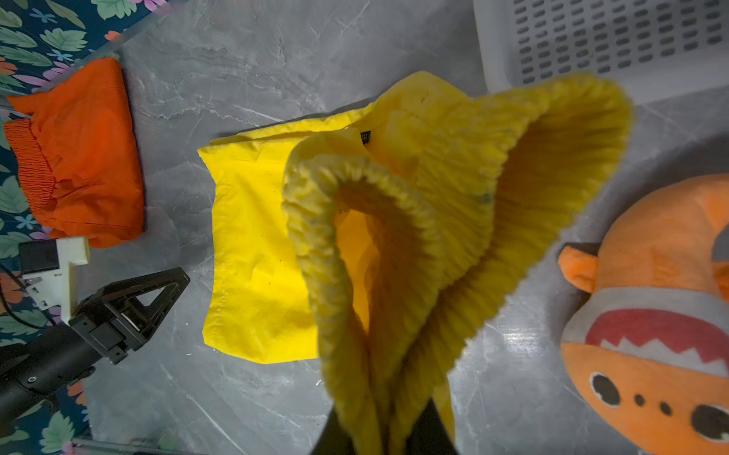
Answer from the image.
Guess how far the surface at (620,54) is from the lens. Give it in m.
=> 0.236
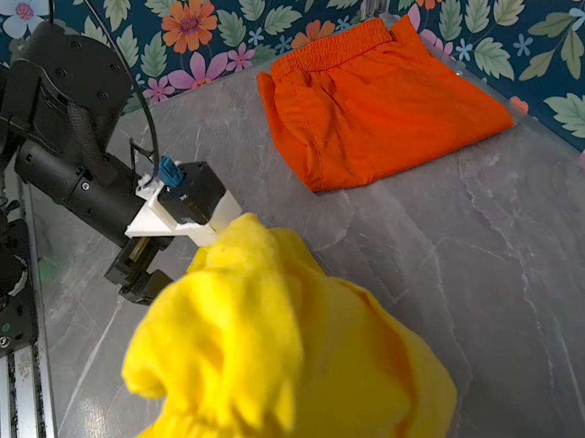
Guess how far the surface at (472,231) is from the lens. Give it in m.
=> 0.549
